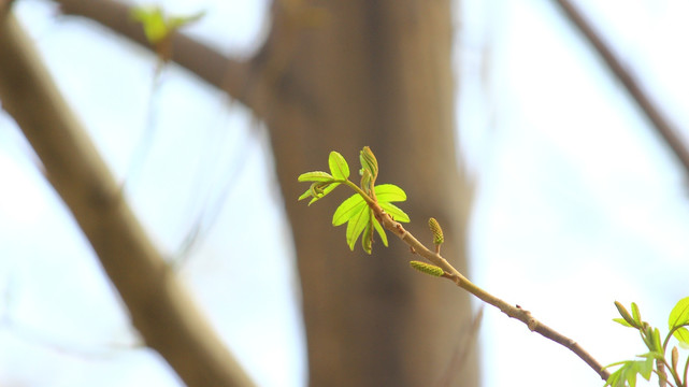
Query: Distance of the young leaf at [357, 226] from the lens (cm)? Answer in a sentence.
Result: The picture puts the young leaf at [357, 226] at a depth of 53.7 centimetres.
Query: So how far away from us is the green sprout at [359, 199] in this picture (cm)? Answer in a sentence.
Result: The z-distance from the camera to the green sprout at [359, 199] is 53.0 centimetres.
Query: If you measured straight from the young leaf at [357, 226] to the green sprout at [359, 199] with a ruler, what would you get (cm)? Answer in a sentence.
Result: Going straight from the young leaf at [357, 226] to the green sprout at [359, 199] covers 1.6 centimetres.
